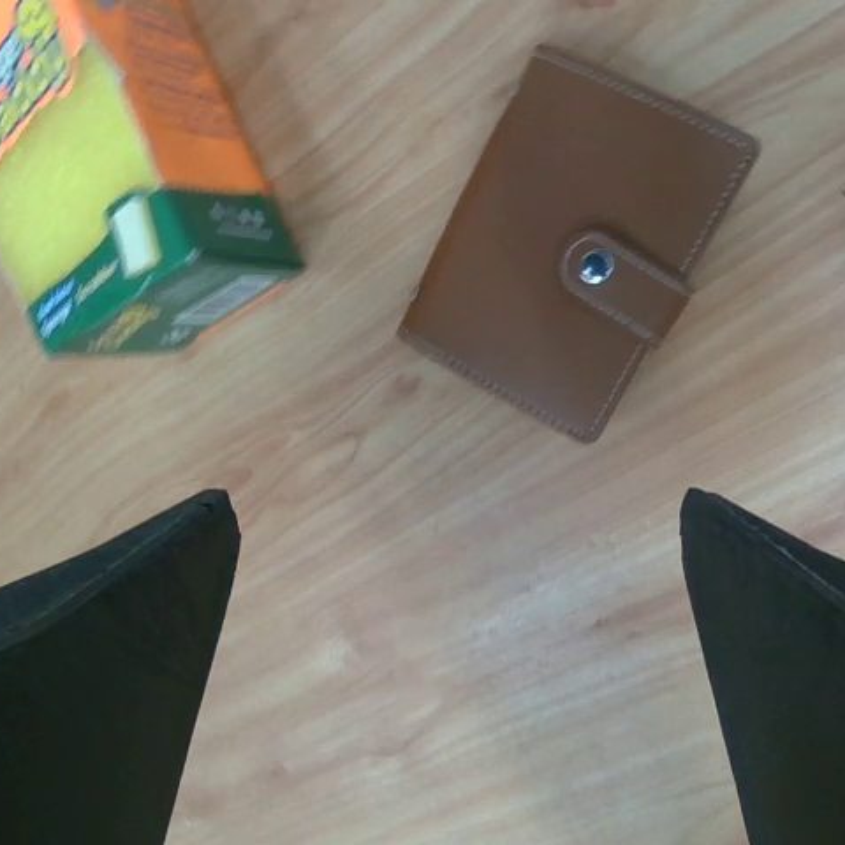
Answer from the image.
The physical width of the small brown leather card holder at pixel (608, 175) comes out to 7.9 cm.
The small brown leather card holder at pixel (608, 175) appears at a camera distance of 22.8 cm.
